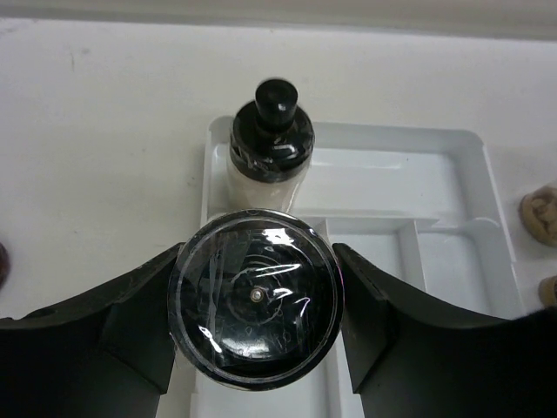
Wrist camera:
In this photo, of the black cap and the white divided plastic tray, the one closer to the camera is the black cap.
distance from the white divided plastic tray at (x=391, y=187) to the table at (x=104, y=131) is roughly 30 centimeters
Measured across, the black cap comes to 6 centimeters.
